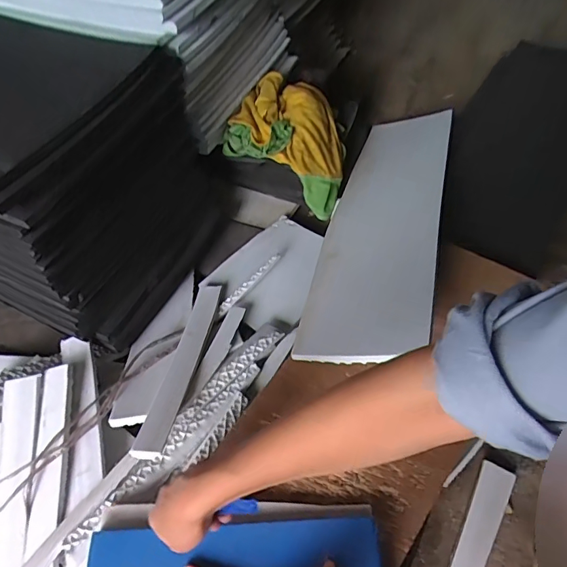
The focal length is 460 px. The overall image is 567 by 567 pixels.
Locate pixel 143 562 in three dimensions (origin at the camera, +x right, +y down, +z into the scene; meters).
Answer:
(-0.136, 0.270, 0.446)

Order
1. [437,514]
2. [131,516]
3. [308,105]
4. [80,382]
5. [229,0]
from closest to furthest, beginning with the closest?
[131,516], [437,514], [80,382], [229,0], [308,105]

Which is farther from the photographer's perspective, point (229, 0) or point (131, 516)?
point (229, 0)

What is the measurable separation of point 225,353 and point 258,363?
47 mm

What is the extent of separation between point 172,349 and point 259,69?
48.8 cm

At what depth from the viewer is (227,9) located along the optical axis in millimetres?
680

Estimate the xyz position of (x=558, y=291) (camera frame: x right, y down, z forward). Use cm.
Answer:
(14.9, 0.4, 25.0)

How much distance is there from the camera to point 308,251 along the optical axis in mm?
738

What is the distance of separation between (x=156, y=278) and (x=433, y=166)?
494 mm

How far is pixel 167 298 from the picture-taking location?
724mm

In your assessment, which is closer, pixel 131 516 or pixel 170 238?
pixel 131 516

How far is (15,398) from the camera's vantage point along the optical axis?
57.8 centimetres

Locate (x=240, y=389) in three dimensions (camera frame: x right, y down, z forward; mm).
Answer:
(-55, 135, 587)

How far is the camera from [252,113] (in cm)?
74.7

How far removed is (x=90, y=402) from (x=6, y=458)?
0.11 meters

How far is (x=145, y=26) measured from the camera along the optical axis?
591mm

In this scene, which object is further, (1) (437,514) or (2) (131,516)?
(1) (437,514)

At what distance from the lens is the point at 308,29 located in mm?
1178

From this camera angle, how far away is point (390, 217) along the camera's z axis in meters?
0.73

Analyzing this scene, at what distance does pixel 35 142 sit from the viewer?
0.51 metres

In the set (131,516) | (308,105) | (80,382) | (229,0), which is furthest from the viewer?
(308,105)

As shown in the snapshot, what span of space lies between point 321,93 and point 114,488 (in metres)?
0.67

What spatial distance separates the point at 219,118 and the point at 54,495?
57.8 centimetres
